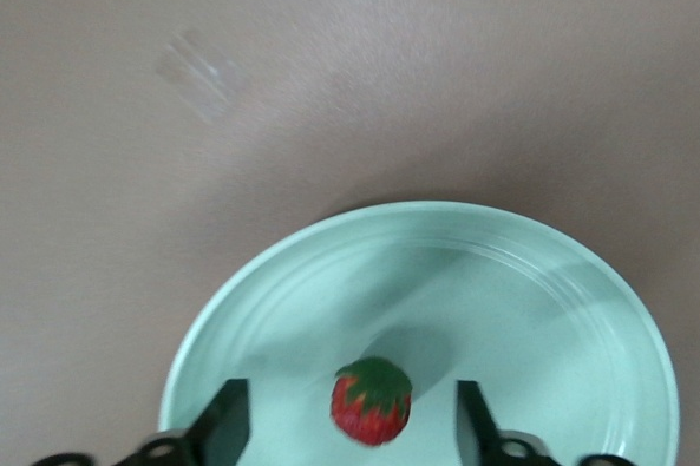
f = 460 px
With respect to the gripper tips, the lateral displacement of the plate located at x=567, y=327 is eighty-five millimetres right.
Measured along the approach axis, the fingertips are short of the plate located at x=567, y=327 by twenty millimetres.
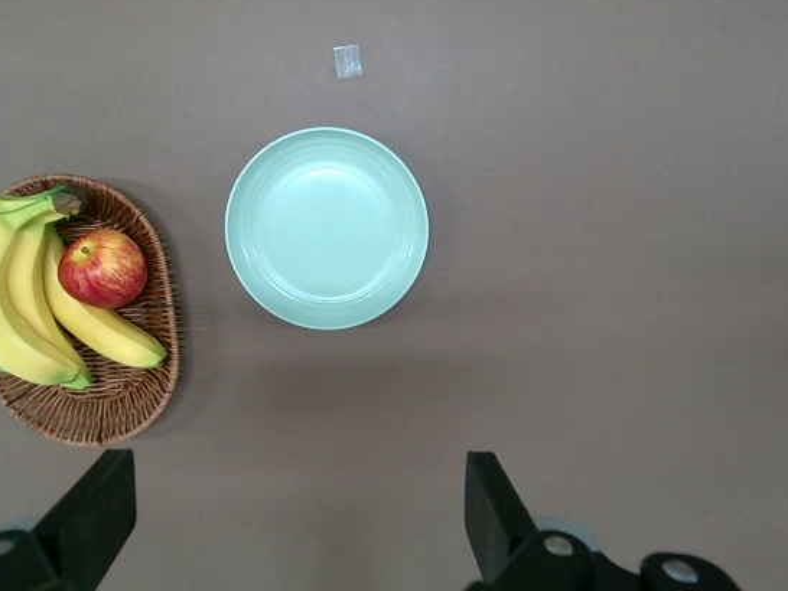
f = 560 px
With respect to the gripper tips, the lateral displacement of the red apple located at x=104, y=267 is two hundred nine millimetres left.
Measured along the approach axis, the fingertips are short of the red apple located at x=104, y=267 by three hundred sixty millimetres.
